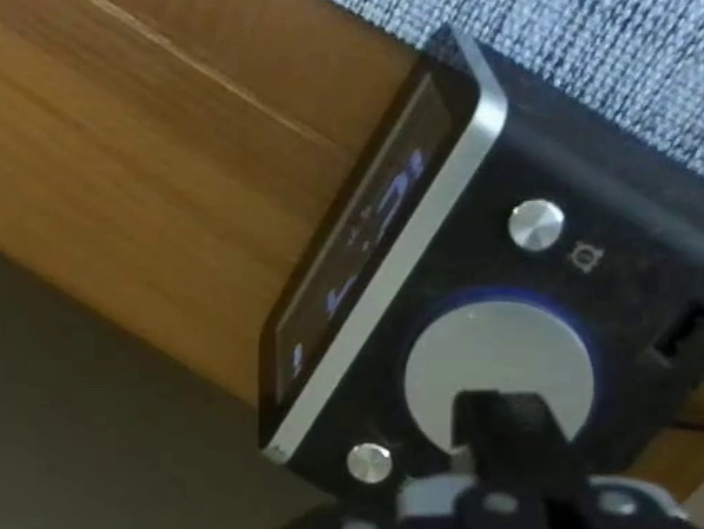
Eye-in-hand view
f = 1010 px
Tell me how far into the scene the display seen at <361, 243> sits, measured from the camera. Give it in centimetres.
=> About 22.0 cm from the camera.
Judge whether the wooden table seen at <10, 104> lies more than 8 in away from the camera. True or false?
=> True
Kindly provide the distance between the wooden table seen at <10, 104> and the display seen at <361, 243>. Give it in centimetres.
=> Straight line: 11.6 cm.
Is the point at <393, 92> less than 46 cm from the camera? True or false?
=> True
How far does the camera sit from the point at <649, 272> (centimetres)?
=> Approximately 19.5 cm.
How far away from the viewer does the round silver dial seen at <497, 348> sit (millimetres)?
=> The camera is 200 mm from the round silver dial seen at <497, 348>.
